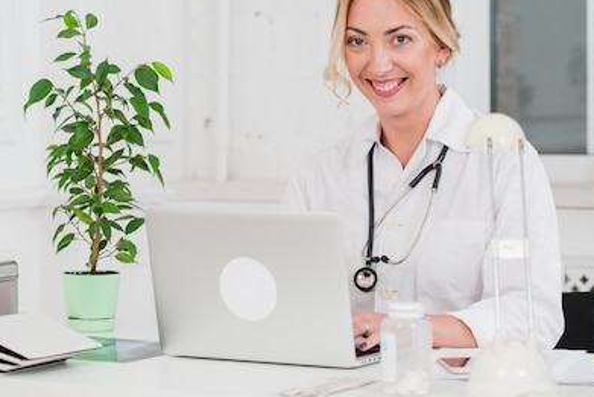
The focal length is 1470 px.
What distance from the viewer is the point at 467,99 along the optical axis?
3.83 metres

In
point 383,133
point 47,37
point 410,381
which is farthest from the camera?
point 47,37

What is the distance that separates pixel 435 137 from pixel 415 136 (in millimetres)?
73

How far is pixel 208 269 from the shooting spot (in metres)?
2.21

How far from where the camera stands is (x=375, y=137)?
274 cm

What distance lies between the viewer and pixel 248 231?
217 cm

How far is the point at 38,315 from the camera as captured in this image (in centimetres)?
239

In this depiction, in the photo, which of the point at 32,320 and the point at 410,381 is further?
the point at 32,320

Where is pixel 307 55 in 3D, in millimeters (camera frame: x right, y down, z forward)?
(28, -380, 3910)

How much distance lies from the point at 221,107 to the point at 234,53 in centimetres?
15

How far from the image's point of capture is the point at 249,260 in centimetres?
217

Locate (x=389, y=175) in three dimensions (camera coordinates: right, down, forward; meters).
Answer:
(0.17, -0.04, 2.71)

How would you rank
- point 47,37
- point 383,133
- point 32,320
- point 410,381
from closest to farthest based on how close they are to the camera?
1. point 410,381
2. point 32,320
3. point 383,133
4. point 47,37

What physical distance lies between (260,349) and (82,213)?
0.64m

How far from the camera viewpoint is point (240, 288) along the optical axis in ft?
7.20

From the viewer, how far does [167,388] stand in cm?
205

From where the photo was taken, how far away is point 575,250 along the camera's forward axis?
3553 mm

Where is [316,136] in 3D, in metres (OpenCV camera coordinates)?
(0.05, -0.17, 3.93)

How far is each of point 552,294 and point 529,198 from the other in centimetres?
18

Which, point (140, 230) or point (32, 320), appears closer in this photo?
point (32, 320)

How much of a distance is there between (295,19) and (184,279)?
1.79 metres

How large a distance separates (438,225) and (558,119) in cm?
132

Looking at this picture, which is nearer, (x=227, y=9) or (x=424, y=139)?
(x=424, y=139)
